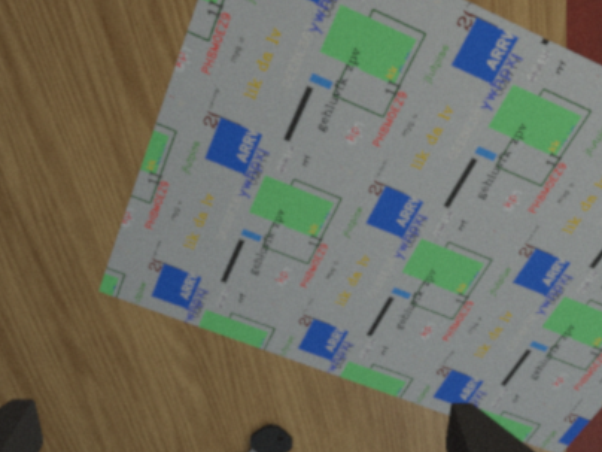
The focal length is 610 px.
Query: What's the z-distance of the key @ (261,446) from the camera?
Result: 38.1 cm
Query: Depth to the point at (559,315), please.
Result: 33.9 cm
Query: What's the distance from my viewpoint to the point at (225,155)?
Result: 29.8 cm
Query: The key @ (261,446) and the point at (559,315): distance?
Result: 19.3 cm
Query: I'd like the distance from the camera to the point at (327,214).
Result: 31.2 cm
Query: depth from camera for the point at (29,133)
Result: 29.4 cm
Query: What distance separates the point at (546,139) from the camera?
Result: 29.3 cm
